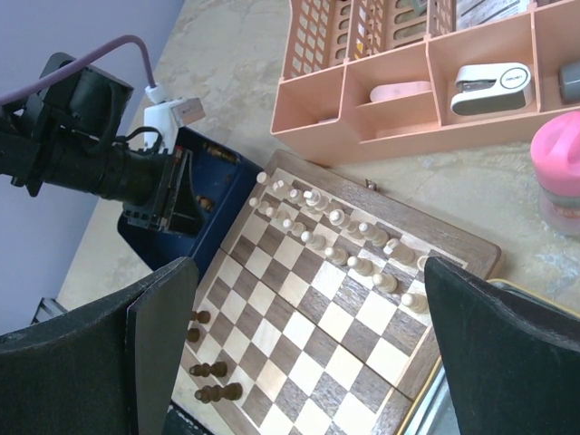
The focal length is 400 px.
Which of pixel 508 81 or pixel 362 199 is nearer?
pixel 508 81

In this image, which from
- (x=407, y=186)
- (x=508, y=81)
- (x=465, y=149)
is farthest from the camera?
(x=407, y=186)

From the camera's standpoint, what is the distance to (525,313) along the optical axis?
86mm

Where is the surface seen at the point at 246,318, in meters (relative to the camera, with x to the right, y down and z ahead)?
(-0.047, 0.112, 0.437)

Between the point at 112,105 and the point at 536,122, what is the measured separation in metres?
0.38

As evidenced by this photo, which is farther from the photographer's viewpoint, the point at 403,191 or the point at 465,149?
the point at 403,191

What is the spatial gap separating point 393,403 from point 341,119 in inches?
9.96

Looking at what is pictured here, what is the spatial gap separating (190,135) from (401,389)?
44.8 centimetres

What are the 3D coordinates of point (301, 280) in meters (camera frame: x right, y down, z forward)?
(0.012, 0.065, 0.409)

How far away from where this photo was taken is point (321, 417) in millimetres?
350

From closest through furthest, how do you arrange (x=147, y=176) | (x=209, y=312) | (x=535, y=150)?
(x=535, y=150), (x=147, y=176), (x=209, y=312)

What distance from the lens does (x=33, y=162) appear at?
35.6cm

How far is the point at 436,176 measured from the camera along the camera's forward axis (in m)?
0.38

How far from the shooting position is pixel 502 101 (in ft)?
1.06

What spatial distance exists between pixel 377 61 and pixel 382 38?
0.391 feet

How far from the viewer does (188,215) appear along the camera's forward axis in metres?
0.49

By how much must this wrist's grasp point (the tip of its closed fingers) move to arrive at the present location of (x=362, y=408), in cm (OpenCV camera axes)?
(5.5, 14.6, 18.1)

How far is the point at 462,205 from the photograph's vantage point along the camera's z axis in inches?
14.10

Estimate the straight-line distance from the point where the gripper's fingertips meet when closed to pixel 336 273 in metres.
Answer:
0.24

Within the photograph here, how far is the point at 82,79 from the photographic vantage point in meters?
0.36

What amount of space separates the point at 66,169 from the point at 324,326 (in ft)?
0.94

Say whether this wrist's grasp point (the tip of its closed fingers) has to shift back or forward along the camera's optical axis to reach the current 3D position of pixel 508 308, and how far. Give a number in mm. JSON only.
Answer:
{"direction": "back", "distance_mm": 61}

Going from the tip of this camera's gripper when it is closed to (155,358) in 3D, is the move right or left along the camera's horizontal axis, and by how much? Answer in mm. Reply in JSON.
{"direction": "left", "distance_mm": 45}

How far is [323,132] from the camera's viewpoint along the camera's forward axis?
0.39 metres

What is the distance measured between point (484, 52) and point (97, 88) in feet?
1.13

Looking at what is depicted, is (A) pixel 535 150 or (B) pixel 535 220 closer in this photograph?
(A) pixel 535 150

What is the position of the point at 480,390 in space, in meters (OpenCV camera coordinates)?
(0.049, 0.044, 0.096)
